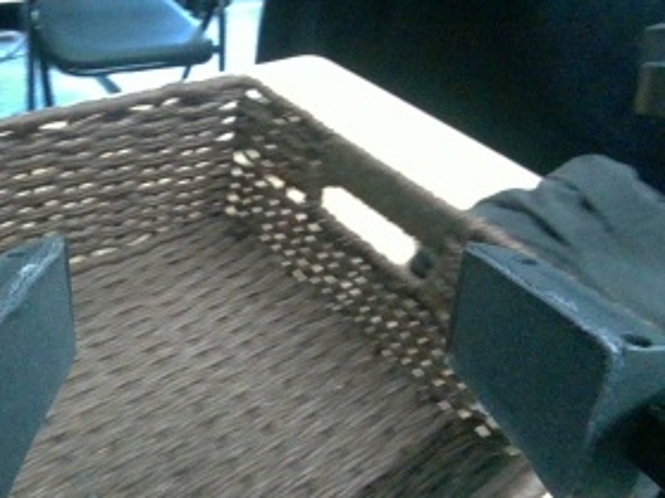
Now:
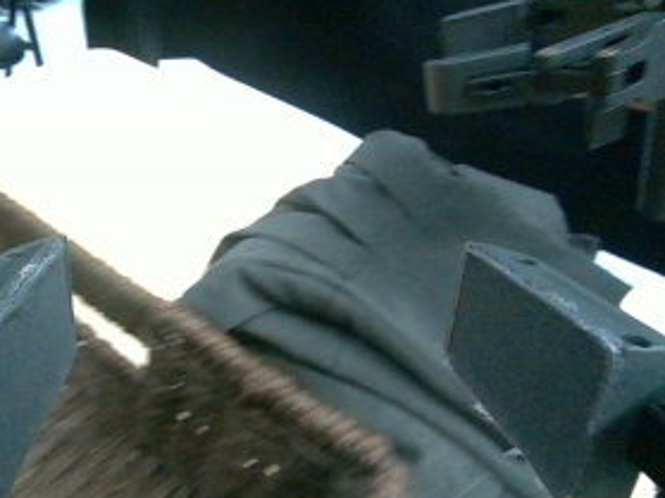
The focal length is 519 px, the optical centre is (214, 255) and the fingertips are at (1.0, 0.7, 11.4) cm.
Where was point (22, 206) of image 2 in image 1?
[353, 143]
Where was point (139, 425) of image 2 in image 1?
[374, 338]
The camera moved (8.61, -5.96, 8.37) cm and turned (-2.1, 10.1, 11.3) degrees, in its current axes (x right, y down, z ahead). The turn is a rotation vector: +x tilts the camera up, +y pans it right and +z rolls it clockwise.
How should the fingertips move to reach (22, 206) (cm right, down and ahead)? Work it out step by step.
Same point in image 1: (353, 143)
Lens distortion: small
With the camera's turn undone = (353, 143) rotated by (2.1, -10.1, -11.3) degrees = (234, 110)
Disparity in x = 234 − 22 = 212 px
Pixels from centre = 234 − 214 = 20 px
Depth = (focal length × move right − pixels from centre × move ahead) ÷ disparity = (519 × 8.61 − 20 × 8.37) ÷ 212 = (4468.59 − 167.4) ÷ 212 = 4301.19 ÷ 212 = 20.3 cm
Right of the camera = (x − centre x) × depth ÷ focal length = (22 − 214) × 20.3 ÷ 519 = -7.5 cm
Down from the camera = (y − centre y) × depth ÷ focal length = (206 − 255) × 20.3 ÷ 519 = -1.9 cm
Offset = (right, down, depth) − fingertips = (-7.5, -1.9, 20.3) − (1.0, 0.7, 11.4) = (-8.5, -2.6, 8.9) cm
Between the fingers? no
